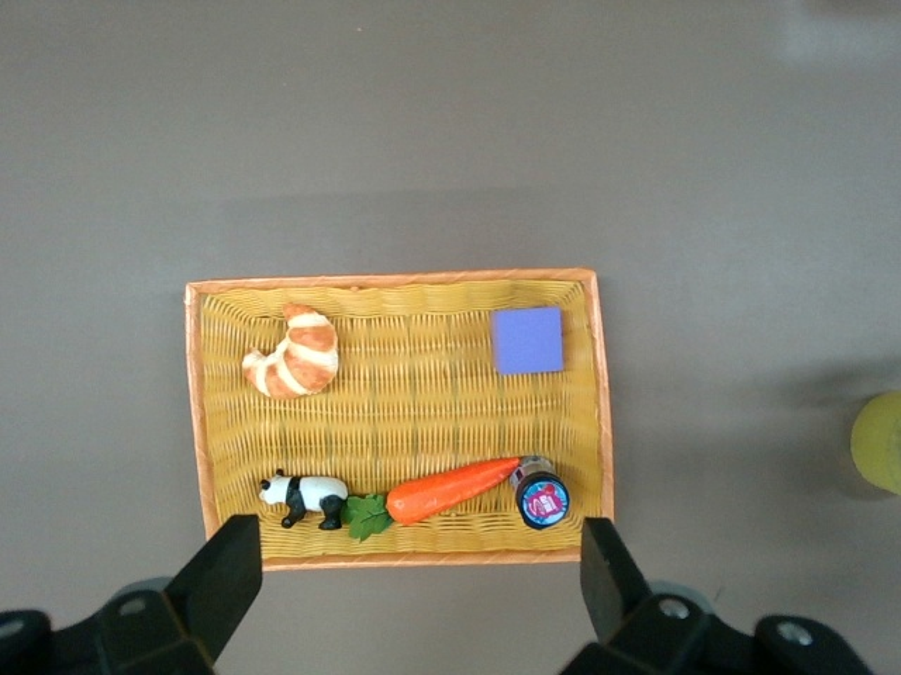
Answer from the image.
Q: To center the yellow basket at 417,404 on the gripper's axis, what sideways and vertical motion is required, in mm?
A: 30 millimetres left; 38 millimetres down
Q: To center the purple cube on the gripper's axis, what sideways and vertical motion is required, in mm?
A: 78 millimetres right; 38 millimetres up
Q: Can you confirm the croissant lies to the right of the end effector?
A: No
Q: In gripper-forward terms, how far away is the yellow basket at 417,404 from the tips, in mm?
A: 412 millimetres
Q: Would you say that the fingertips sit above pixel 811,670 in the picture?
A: Yes
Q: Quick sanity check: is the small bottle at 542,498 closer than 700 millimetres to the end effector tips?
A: Yes
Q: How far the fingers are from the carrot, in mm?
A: 397 millimetres
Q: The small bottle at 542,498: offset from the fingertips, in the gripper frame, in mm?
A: 89 millimetres right; 107 millimetres down; 322 millimetres forward
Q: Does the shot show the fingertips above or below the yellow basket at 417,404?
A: Below
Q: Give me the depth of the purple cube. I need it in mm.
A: 514 millimetres
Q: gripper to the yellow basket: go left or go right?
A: Left
